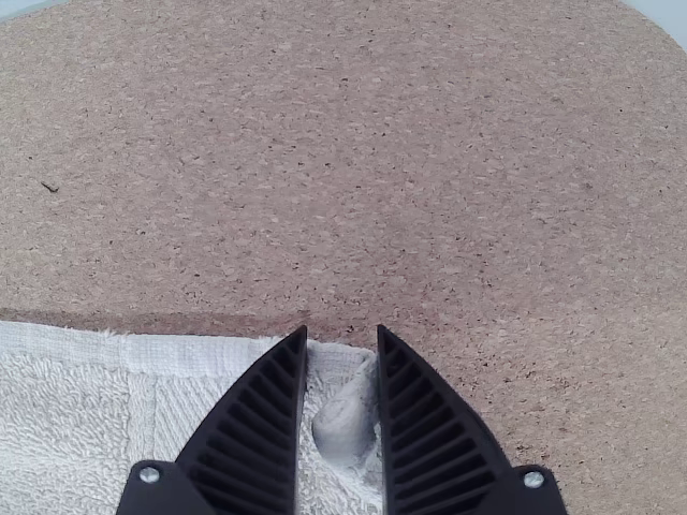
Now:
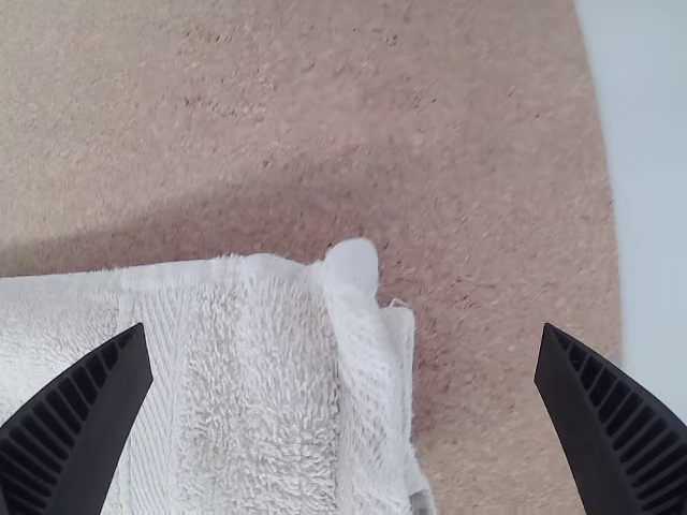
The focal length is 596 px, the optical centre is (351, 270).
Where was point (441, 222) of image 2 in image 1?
out of view
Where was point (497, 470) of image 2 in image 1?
out of view
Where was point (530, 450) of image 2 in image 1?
out of view
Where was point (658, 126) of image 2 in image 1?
out of view
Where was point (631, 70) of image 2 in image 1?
out of view
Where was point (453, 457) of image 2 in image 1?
out of view
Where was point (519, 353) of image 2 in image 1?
out of view
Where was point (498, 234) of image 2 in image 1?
out of view
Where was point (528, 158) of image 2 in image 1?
out of view
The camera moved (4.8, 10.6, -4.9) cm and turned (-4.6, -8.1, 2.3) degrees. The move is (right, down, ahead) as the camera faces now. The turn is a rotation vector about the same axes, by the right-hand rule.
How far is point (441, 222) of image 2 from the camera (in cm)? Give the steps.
In image 1: out of view, so can't triangulate
Depth by eye ≈ 16.9 cm
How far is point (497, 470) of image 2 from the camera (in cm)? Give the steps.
In image 1: out of view, so can't triangulate
Depth by eye ≈ 16.7 cm
